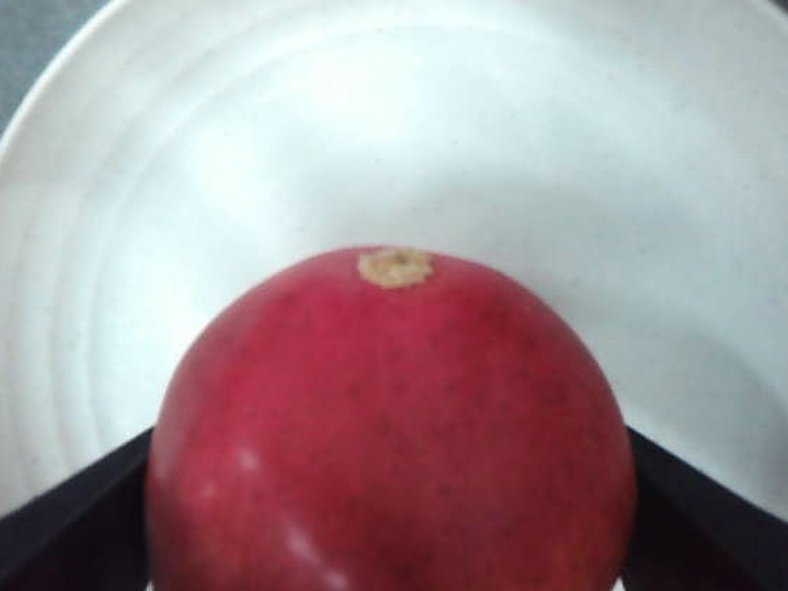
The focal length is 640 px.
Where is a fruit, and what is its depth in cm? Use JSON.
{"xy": [391, 442], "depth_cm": 7.6}
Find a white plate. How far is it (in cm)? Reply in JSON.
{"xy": [587, 119], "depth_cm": 13.5}
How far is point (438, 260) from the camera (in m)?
0.10
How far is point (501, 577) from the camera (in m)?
0.07
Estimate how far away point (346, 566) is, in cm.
7.1
